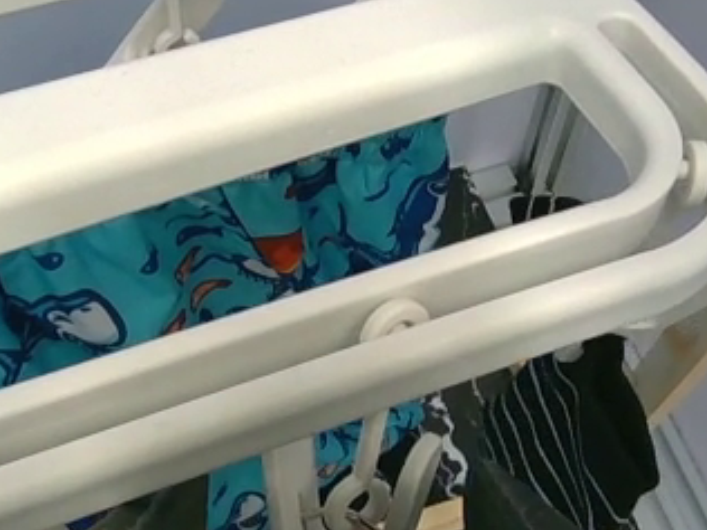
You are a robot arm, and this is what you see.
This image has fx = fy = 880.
Query: Give me the range from the camera to the point at x=244, y=57.
Result: Estimated at 0.138 metres.
Query: Depth reading at the point at x=419, y=148?
Result: Roughly 0.281 metres.
Query: Which would the camera see as farther away: the point at x=430, y=63 or the point at x=128, y=367?
Result: The point at x=430, y=63 lies farther out.
